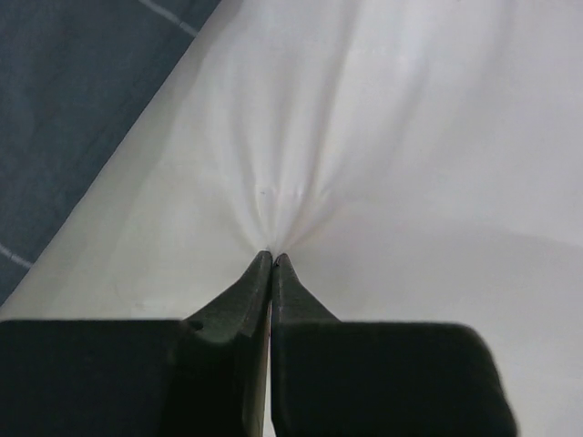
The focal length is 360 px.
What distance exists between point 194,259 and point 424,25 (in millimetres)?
164

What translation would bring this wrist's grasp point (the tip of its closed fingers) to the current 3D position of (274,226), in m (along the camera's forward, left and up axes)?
(0.026, 0.001, 0.015)

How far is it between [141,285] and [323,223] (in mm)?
103

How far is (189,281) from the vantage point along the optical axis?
0.187m

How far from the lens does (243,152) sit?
175 millimetres

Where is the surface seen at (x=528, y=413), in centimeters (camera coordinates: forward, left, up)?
(19.2, -13.1, -10.8)

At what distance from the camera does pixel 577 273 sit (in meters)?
0.188

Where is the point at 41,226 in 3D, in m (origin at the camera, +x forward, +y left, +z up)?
(0.188, 0.133, -0.005)

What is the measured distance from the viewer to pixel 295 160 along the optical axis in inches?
6.75

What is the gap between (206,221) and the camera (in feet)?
0.595

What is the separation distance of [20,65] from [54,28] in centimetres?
2.6

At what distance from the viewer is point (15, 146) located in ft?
0.605

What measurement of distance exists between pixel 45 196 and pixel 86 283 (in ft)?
0.168

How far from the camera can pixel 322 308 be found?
8.9cm

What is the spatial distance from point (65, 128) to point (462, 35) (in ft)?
0.672

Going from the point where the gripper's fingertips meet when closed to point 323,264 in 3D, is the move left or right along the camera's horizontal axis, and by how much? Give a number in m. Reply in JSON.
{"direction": "right", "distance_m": 0.024}

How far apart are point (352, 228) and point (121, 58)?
0.144m

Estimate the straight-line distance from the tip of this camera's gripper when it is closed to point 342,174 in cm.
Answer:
5.6

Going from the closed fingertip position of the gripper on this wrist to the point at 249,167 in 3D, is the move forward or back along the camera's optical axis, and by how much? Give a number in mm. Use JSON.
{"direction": "forward", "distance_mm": 25}

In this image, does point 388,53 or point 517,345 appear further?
point 517,345

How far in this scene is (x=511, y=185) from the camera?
181mm

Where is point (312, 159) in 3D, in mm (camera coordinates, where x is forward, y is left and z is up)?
(170, -11, 27)

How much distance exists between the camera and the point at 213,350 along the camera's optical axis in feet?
0.139
